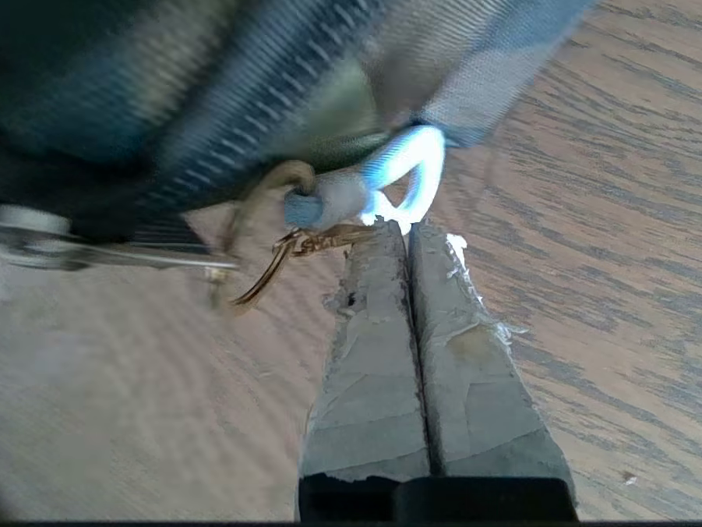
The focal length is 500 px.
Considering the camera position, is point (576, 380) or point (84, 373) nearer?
point (576, 380)

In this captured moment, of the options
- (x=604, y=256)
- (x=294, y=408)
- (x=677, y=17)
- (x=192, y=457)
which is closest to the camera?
(x=677, y=17)

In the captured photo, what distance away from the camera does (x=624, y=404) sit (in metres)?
0.194

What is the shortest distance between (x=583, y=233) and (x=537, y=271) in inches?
0.88

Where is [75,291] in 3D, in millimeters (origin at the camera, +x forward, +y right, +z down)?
(305, -167, 17)

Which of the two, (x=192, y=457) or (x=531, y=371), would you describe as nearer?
(x=531, y=371)

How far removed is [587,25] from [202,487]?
0.307m

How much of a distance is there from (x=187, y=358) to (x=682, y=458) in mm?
240

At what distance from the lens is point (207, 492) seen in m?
0.302

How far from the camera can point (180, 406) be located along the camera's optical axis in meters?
0.293

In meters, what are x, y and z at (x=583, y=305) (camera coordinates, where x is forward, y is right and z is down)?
(0.192, 0.090, 0.017)

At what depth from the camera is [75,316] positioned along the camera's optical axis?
0.311 metres

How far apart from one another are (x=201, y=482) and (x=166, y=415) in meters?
0.046

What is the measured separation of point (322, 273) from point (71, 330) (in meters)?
0.185

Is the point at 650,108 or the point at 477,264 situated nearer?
the point at 650,108

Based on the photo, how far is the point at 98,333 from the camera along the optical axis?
0.306 m

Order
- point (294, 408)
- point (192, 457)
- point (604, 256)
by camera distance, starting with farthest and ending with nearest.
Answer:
point (192, 457) > point (294, 408) > point (604, 256)

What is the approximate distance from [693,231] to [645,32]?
0.229 ft

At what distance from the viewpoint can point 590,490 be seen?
8.17 inches

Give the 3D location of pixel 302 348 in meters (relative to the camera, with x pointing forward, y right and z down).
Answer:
(0.248, -0.024, 0.042)

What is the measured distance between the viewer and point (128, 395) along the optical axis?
0.309 m

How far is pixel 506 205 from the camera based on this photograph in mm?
195

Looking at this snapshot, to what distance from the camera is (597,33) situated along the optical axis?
17.0 cm
